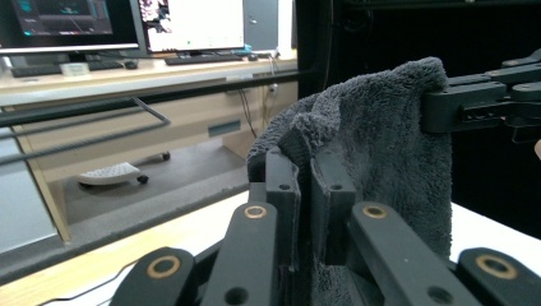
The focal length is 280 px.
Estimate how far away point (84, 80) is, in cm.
115.0
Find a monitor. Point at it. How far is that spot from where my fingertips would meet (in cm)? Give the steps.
Where the fingertips would meet: pixel (294, 171), depth ≈ 11.4 cm
Monitor: pixel (188, 26), depth ≈ 164.9 cm
Forward = object depth − fingertip depth = 164.9 − 11.4 = 153.5 cm
Right of the fingertips ≈ -50.5 cm
Down from the fingertips ≈ -76.9 cm
Straight-line distance = √(forward² + right² + down²) = √(153.5² + (-50.5)² + (-76.9)²) = 179.0 cm
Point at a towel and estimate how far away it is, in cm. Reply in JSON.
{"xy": [357, 119], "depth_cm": 14.7}
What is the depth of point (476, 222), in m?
0.491
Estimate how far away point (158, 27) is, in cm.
157.7
